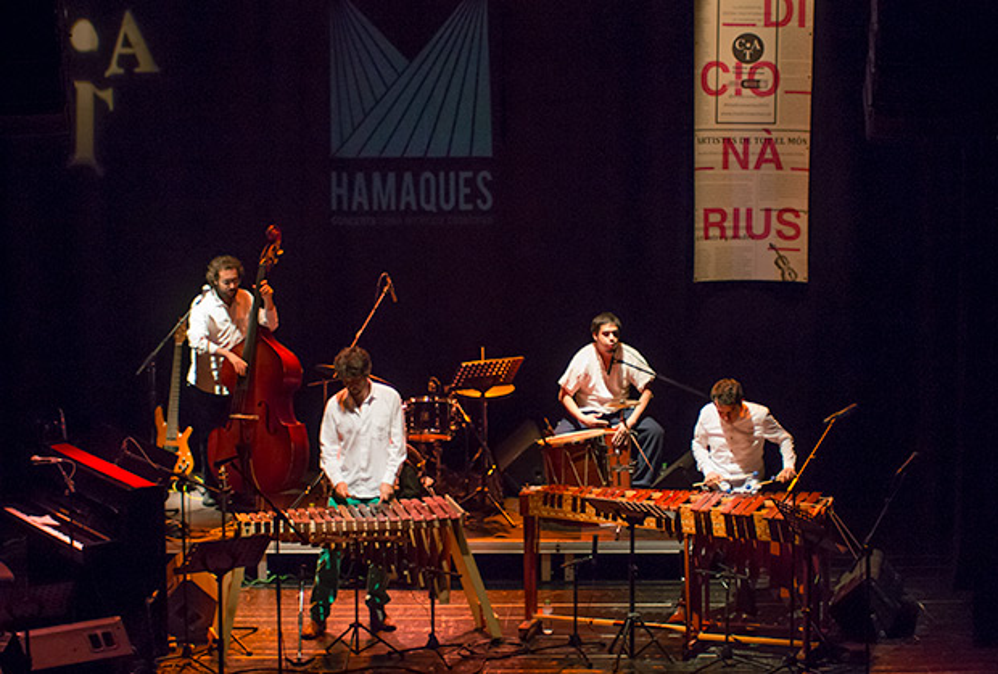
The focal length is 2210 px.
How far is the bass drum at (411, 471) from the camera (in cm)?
1450.8
